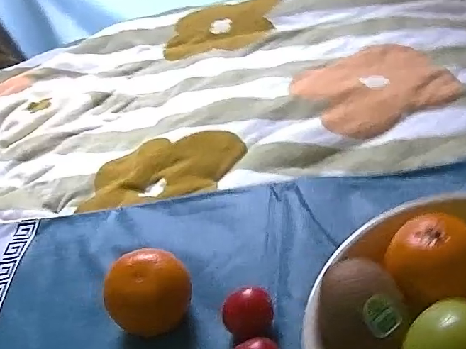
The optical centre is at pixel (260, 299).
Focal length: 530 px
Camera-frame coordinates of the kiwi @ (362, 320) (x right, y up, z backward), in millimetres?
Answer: [44, -37, -267]
